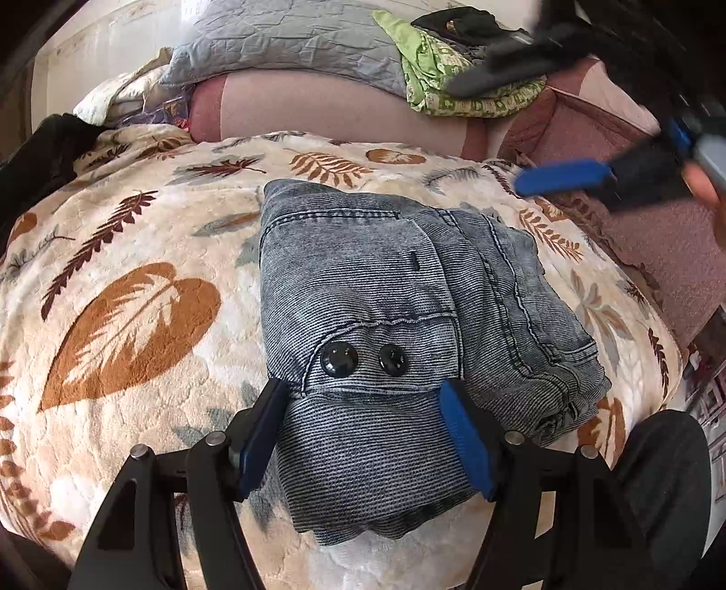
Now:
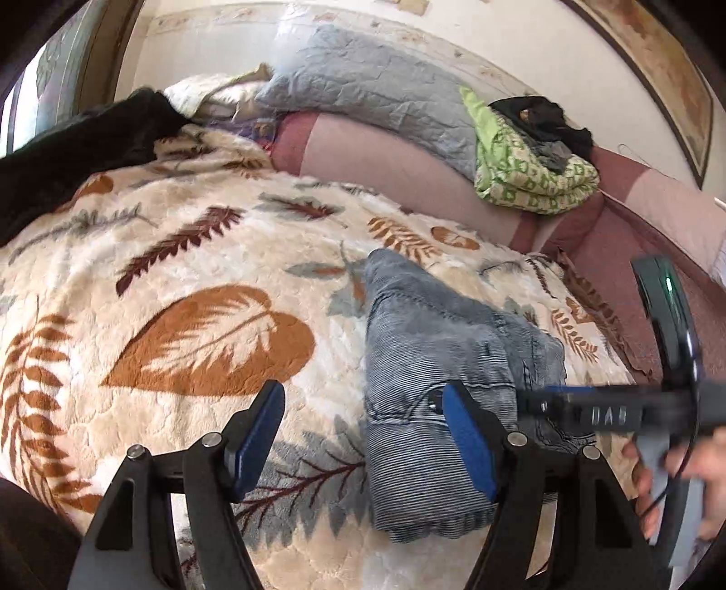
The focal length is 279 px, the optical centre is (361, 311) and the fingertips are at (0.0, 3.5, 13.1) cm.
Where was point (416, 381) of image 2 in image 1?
[307, 334]
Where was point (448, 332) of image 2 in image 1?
[353, 246]
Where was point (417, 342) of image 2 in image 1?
[305, 277]
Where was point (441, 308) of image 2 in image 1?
[347, 212]
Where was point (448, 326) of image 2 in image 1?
[354, 236]
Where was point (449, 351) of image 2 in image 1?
[353, 279]
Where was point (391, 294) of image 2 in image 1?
[273, 225]
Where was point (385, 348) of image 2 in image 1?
[269, 297]
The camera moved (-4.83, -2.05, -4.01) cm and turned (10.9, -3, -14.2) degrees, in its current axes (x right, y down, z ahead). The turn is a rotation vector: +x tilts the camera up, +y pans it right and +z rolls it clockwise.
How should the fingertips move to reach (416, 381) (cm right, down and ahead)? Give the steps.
Same point in image 1: (307, 334)
Lens distortion: small
Without the rotation = (307, 334) rotated by (-10.9, 3, 14.2) degrees = (310, 375)
Disparity in x = 310 − 416 = -106 px
Pixels from centre = 310 − 361 = -51 px
Depth = (focal length × move right − pixels from centre × move ahead) ÷ disparity = (279 × (-4.83) − (-51) × (-4.01)) ÷ (-106) = (-1347.57 − 204.51) ÷ (-106) = -1552.08 ÷ (-106) = 14.6 cm
Right of the camera ≈ 3.0 cm
Down from the camera ≈ 3.8 cm
From the fingertips = (right, down, depth) − fingertips = (3.0, 3.8, 14.6) − (0.0, 3.5, 13.1) = (3.0, 0.3, 1.5) cm
Between the fingers? maybe
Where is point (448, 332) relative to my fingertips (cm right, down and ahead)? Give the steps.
Same point in image 1: (353, 246)
Lens distortion: small
Without the rotation = (353, 246) rotated by (-10.9, 3, 14.2) degrees = (377, 301)
Disparity in x = 377 − 448 = -71 px
Pixels from centre = 377 − 361 = 16 px
Depth = (focal length × move right − pixels from centre × move ahead) ÷ disparity = (279 × (-4.83) − 16 × (-4.01)) ÷ (-71) = (-1347.57 − (-64.16)) ÷ (-71) = -1283.41 ÷ (-71) = 18.1 cm
Right of the camera = (x − centre x) × depth ÷ focal length = (448 − 361) × 18.1 ÷ 279 = 5.6 cm
Down from the camera = (y − centre y) × depth ÷ focal length = (332 − 311) × 18.1 ÷ 279 = 1.4 cm
From the fingertips = (right, down, depth) − fingertips = (5.6, 1.4, 18.1) − (0.0, 3.5, 13.1) = (5.6, -2.1, 5.0) cm
Between the fingers? no
